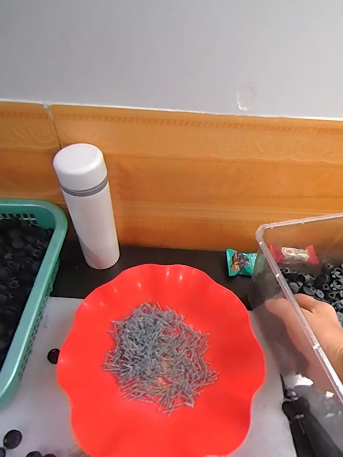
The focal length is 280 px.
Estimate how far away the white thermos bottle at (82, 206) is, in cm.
40.0
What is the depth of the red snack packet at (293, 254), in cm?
49.7
